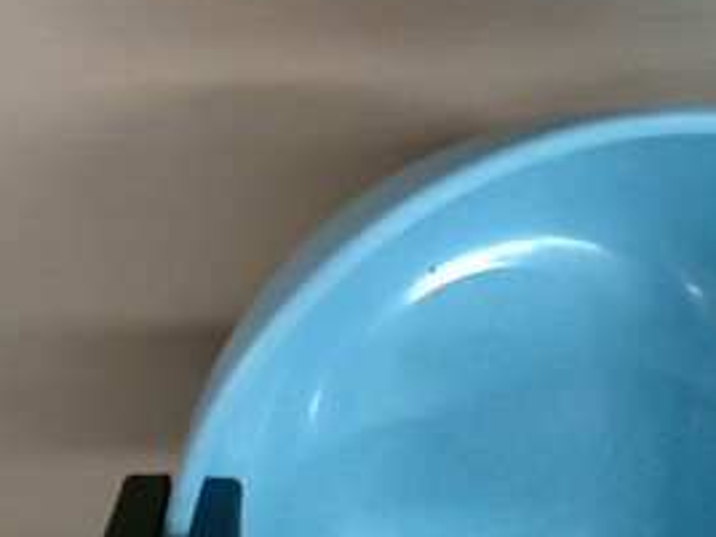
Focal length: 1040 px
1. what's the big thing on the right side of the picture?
it's a shiny blue bowl, partly cut off by the edge of the picture.
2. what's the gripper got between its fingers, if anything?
the gripper has the rim of a blue bowl between its fingers.
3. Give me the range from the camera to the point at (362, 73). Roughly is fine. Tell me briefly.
Approximately 19 centimetres.
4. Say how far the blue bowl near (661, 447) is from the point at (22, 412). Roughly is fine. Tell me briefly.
approx 12 centimetres
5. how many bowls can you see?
just one
